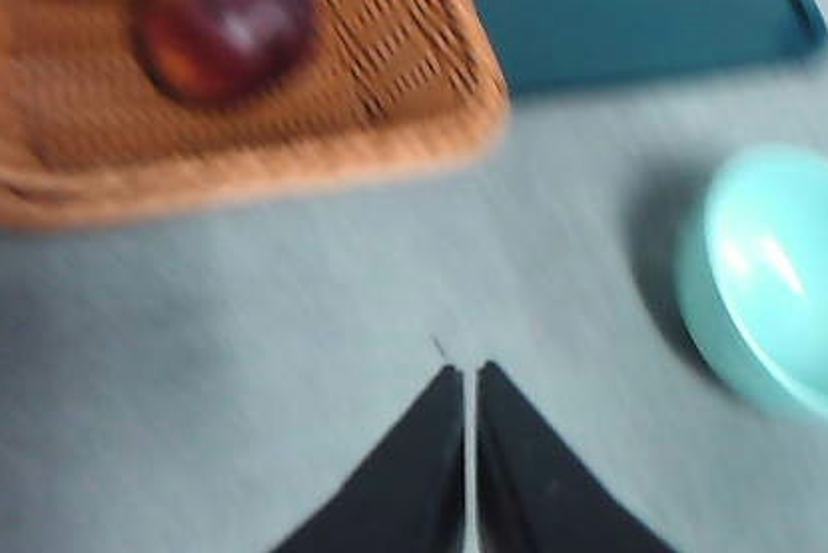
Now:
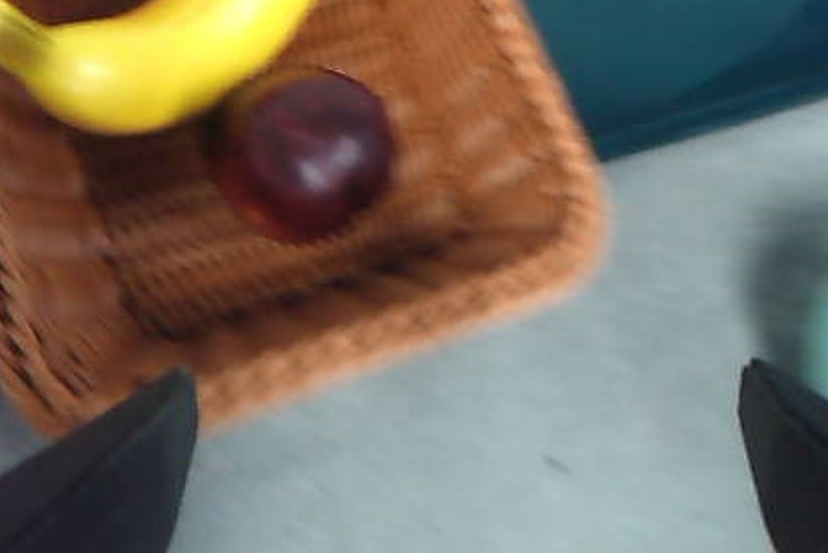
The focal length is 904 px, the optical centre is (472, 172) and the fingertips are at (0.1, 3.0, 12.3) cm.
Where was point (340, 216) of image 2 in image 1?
[257, 79]
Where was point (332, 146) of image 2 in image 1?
[259, 8]
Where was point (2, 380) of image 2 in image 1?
out of view
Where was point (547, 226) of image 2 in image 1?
[450, 102]
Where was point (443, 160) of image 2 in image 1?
[357, 61]
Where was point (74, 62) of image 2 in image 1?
out of view
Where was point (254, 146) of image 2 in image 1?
out of view
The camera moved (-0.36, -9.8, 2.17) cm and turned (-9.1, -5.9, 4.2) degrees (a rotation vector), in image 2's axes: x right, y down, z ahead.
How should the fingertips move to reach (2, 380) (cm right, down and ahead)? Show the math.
Same point in image 1: out of view, so can't triangulate
Estimated depth ≈ 25.1 cm
Right of the camera ≈ -12.9 cm
Down from the camera ≈ 5.7 cm
From the fingertips = (right, down, depth) − fingertips = (-12.9, 5.7, 25.1) − (0.1, 3.0, 12.3) = (-13.0, 2.7, 12.8) cm
Between the fingers? no
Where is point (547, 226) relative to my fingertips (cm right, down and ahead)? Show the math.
Same point in image 1: (450, 102)
Lens distortion: small
Without the rotation = (450, 102) rotated by (9.1, 5.9, -4.2) degrees = (533, -47)
Shift in y = -47 − 226 = -273 px
Pixels from centre = -47 − 172 = -219 px
Depth = (focal length × move down − pixels from centre × move ahead) / shift = (904 × (-9.8) − (-219) × 2.17) / (-273) = (-8859.2 − (-475.23)) / (-273) = -8383.97 / (-273) = 30.7 cm
Right of the camera = (x − centre x) × depth / focal length = (547 − 472) × 30.7 / 904 = 2.5 cm
Down from the camera = (y − centre y) × depth / focal length = (226 − 172) × 30.7 / 904 = 1.8 cm
From the fingertips = (right, down, depth) − fingertips = (2.5, 1.8, 30.7) − (0.1, 3.0, 12.3) = (2.4, -1.2, 18.4) cm
Between the fingers? no
